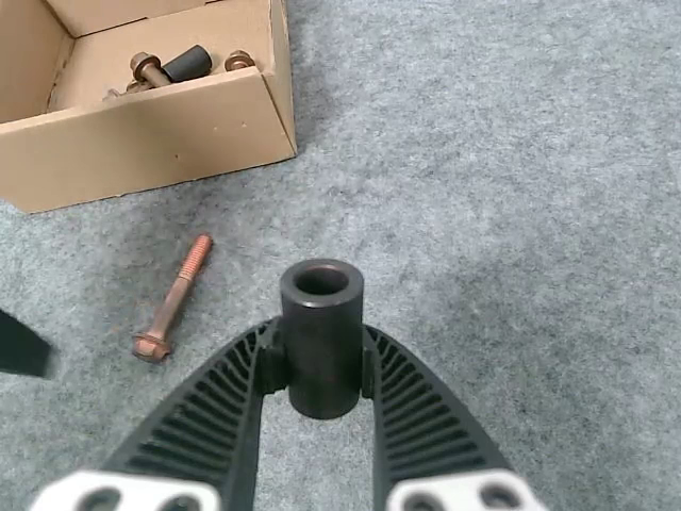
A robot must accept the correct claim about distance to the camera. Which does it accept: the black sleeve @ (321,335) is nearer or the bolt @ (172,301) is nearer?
the black sleeve is nearer

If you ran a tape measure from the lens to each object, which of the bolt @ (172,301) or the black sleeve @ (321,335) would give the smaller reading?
the black sleeve

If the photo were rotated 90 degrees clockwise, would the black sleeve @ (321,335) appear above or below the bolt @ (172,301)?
below

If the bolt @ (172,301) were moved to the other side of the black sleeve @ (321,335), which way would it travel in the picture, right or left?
right

